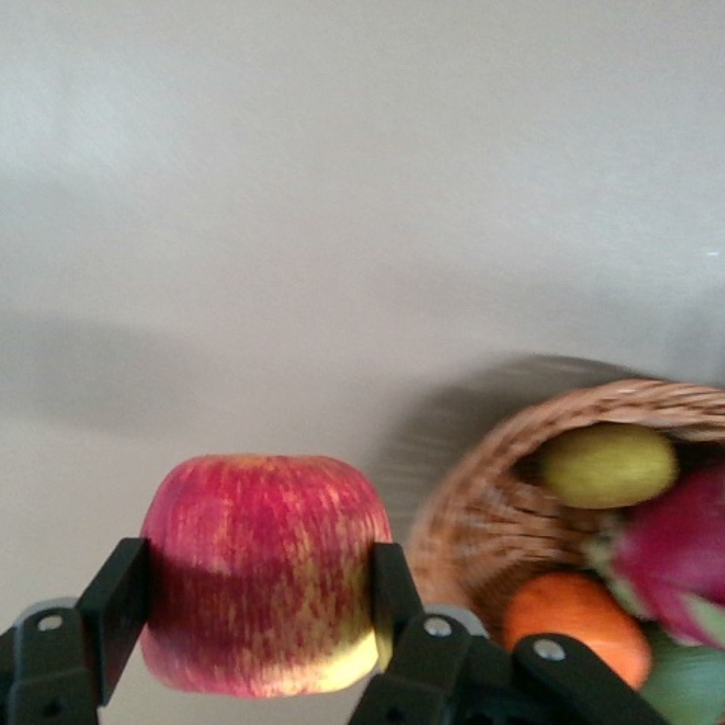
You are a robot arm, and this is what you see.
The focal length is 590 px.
Query: What gripper opening do I need for the fuzzy yellow-green fruit at (604, 464)? (Unit: cm) Round it.
Result: 5
Query: Could a parallel gripper set to 3.8 centimeters close around the apple?
Result: no
Query: depth from camera for the apple
(Unit: cm) Round it.
Result: 13
Query: Along the viewing direction, how far away is the dragon fruit at (686, 562)? (Unit: cm) Round it.
Result: 29
Query: Longest visible extent of the fuzzy yellow-green fruit at (604, 464)? (Unit: cm) Round it.
Result: 7
Query: How far off is the fuzzy yellow-green fruit at (604, 464) from whoever took this picture? (Unit: cm) Round it.
Result: 31
